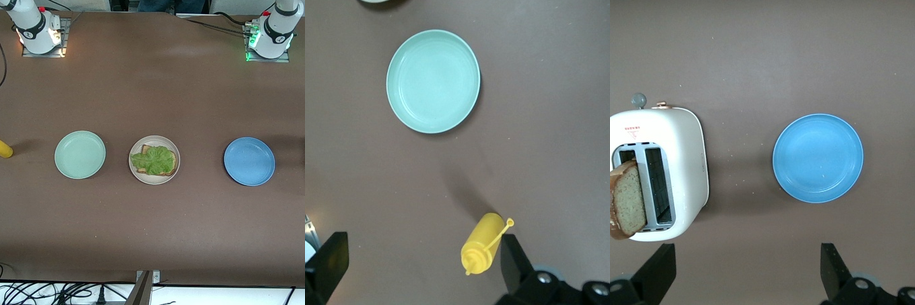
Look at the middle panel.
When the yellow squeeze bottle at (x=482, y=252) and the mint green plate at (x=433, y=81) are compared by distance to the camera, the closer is the yellow squeeze bottle.
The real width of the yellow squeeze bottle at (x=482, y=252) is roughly 0.047 metres.
